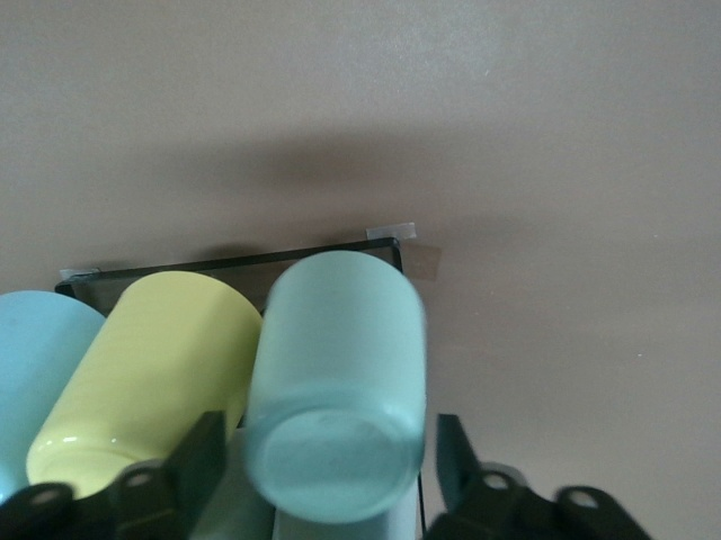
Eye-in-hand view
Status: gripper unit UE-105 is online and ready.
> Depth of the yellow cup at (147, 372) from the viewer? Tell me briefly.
14.9 centimetres from the camera.
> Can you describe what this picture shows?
Pastel blue, yellow and mint-green cups lie on their sides in a dark-edged holder on a plain greyish surface, with black gripper fingers in front of them.
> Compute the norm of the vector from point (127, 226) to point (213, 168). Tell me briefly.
Close to 7.1 centimetres.
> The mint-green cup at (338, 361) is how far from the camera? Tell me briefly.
13.5 centimetres, roughly.
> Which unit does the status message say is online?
UE-105
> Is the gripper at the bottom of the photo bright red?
No, the gripper is black.
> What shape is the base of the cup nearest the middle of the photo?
Its base is round.
